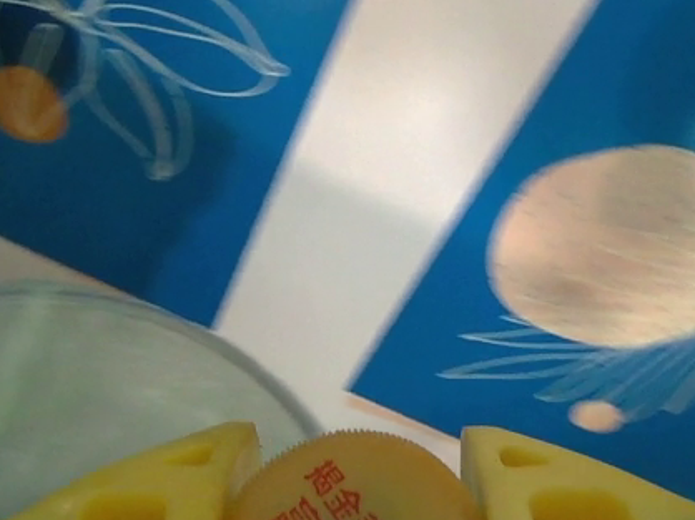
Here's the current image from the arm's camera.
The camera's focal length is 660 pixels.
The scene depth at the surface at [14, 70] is four hundred forty-nine millimetres.
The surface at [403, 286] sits four hundred ninety-six millimetres from the camera.
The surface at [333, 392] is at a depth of five hundred seventy-four millimetres.
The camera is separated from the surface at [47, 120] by four hundred sixty-eight millimetres.
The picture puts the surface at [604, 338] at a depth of four hundred ninety millimetres.
